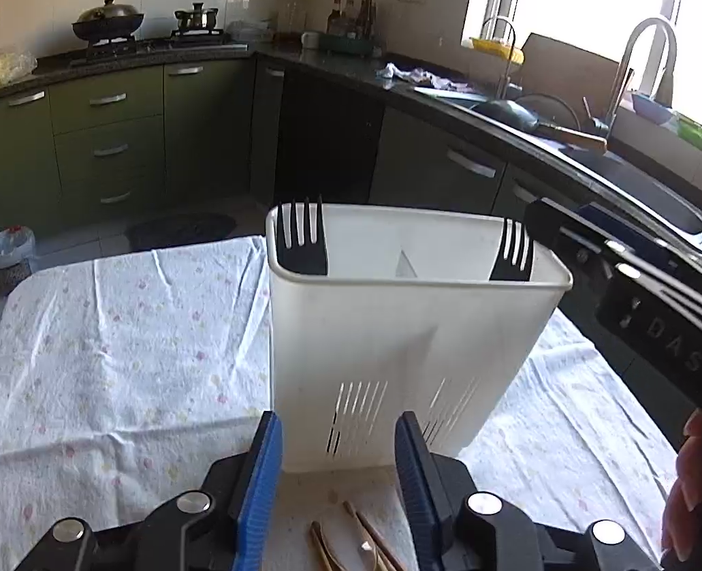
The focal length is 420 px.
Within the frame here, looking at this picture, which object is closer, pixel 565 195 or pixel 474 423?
pixel 474 423

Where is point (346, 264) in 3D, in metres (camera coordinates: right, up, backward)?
(-0.002, 0.011, -0.217)

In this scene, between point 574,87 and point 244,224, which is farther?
point 244,224

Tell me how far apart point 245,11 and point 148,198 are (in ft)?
3.813

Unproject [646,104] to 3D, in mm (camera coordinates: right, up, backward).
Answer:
(805, 514, -857)

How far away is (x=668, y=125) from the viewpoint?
85.6 centimetres

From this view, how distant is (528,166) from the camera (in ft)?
2.350

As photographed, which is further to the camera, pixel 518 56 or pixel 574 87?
pixel 518 56

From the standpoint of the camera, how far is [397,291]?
0.161m

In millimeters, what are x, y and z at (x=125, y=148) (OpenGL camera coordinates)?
(-913, 583, -1480)

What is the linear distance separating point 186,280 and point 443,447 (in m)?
0.282

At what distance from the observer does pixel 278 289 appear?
0.158m

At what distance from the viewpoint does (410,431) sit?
0.340ft

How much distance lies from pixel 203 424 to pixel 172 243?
156.6 centimetres

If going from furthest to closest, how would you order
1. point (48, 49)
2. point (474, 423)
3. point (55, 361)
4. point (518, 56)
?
point (48, 49), point (518, 56), point (55, 361), point (474, 423)

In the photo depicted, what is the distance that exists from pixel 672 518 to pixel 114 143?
184.4 centimetres

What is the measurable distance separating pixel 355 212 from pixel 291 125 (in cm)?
137.6

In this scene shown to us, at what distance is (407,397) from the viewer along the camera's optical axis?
210 millimetres

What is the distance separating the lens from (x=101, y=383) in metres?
0.273

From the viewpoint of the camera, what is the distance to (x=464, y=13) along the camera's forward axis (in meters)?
1.321

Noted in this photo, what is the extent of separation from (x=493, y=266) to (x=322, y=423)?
0.425 ft

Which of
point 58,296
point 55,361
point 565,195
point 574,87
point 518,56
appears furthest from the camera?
point 518,56

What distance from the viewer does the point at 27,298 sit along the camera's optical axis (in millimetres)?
331
